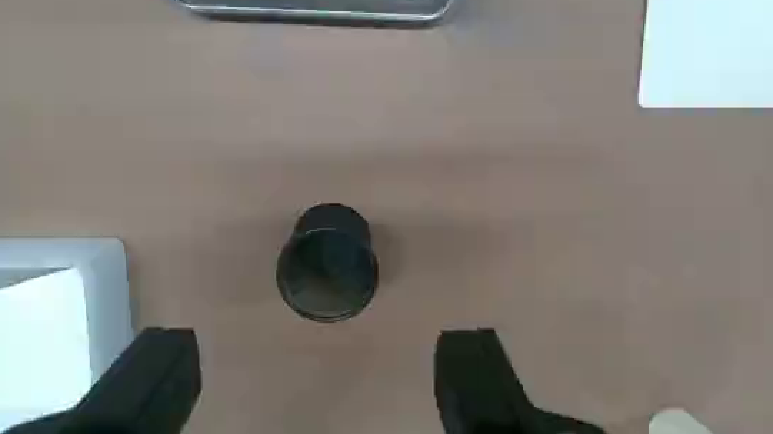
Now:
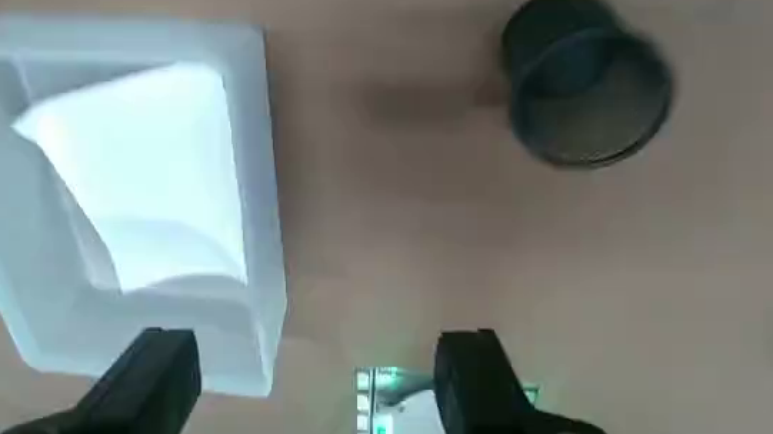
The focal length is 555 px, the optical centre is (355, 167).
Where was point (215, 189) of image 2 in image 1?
[84, 373]
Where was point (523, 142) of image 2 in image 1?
[289, 306]
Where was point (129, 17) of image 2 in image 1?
[23, 238]
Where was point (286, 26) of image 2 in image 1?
[141, 239]
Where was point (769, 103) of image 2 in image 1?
[479, 271]
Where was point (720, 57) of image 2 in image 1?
[438, 242]
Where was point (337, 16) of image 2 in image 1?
[177, 230]
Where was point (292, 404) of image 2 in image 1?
out of view
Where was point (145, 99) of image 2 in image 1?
[30, 300]
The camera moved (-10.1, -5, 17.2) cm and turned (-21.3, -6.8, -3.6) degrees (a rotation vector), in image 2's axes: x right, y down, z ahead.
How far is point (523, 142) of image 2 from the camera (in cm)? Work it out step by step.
In image 1: (289, 306)
Lens distortion: small
With the camera's turn undone = (289, 306) rotated by (21.3, 6.8, 3.6) degrees = (355, 94)
Shift in x = 355 − 523 = -168 px
Pixels from centre = 355 − 355 = 0 px
Depth = (focal length × move right − pixels from centre × move ahead) ÷ shift = (555 × (-10.1) − 0 × 17.2) ÷ (-168) = (-5605.5 − 0) ÷ (-168) = -5605.5 ÷ (-168) = 33.4 cm
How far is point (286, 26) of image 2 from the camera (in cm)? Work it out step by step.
In image 1: (141, 239)
Lens distortion: small
With the camera's turn undone = (141, 239) rotated by (21.3, 6.8, 3.6) degrees = (212, 19)
Shift in x = 212 − 286 = -74 px
Pixels from centre = 212 − 355 = -143 px
Depth = (focal length × move right − pixels from centre × move ahead) ÷ shift = (555 × (-10.1) − (-143) × 17.2) ÷ (-74) = (-5605.5 − (-2459.6)) ÷ (-74) = -3145.9 ÷ (-74) = 42.5 cm
